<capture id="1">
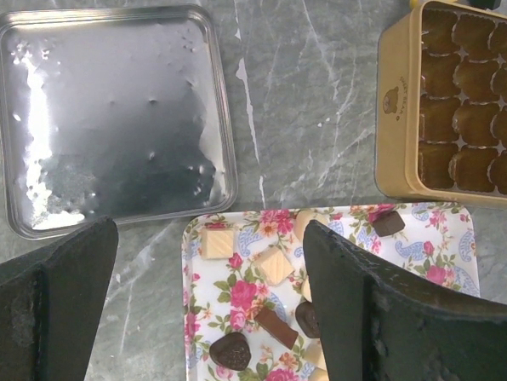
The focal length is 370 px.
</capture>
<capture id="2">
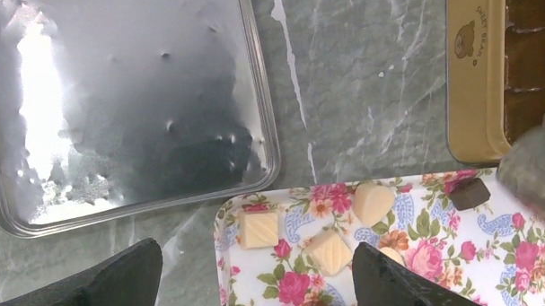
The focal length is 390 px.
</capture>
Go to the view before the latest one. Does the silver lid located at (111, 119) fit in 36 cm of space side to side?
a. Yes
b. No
a
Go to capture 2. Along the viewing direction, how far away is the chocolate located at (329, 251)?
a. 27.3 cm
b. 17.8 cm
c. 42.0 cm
a
